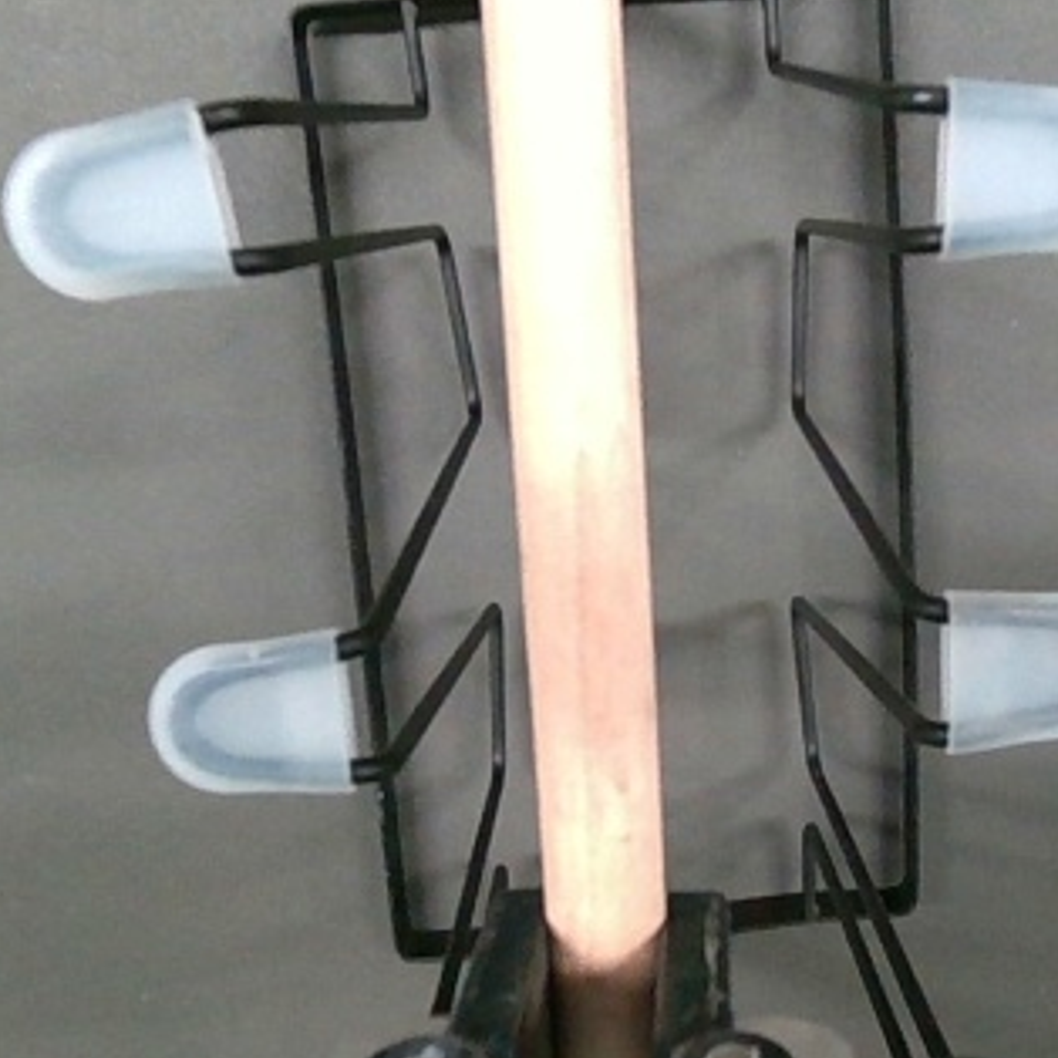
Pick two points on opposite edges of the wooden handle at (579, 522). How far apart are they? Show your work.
Real span ~ 1.3 cm
Edge pixels: (519, 527), (644, 518)
Span in pixels = sqrt((644 - 519)**2 + (527 - 518)**2) = 125 px
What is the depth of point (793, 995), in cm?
34.8
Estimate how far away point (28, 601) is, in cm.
31.6
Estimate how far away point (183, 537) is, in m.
0.31
